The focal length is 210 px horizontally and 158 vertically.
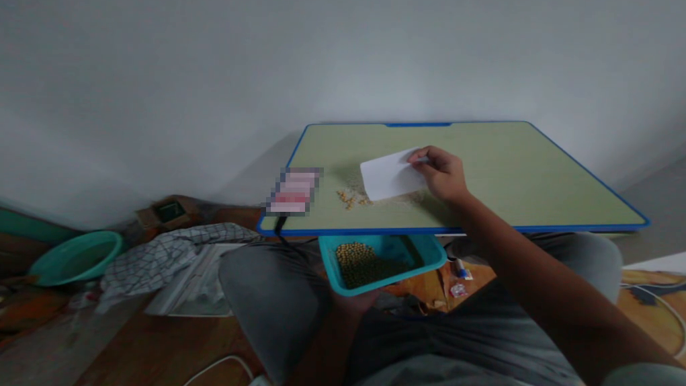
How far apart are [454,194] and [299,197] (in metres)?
0.25

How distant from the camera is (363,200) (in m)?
0.38

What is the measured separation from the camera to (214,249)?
0.97 metres

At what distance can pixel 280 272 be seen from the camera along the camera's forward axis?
1.480 feet

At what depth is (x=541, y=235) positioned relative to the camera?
40.6 centimetres

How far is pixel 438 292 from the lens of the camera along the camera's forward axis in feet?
2.67

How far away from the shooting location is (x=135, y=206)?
116.5 centimetres

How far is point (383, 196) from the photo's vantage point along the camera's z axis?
369 mm

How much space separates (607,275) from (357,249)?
450 mm

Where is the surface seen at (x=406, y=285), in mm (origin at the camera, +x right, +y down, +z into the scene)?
(266, 513, 860)

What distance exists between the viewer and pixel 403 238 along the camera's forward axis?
443mm

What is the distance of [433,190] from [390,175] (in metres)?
0.09

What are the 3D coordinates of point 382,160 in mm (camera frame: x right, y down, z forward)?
(68, -74, 353)

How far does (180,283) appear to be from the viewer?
0.90m

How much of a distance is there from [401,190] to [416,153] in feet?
0.30

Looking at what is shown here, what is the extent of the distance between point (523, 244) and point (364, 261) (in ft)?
0.88

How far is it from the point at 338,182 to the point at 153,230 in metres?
1.09

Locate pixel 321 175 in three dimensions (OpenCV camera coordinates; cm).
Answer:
(-4.2, -4.9, 45.1)
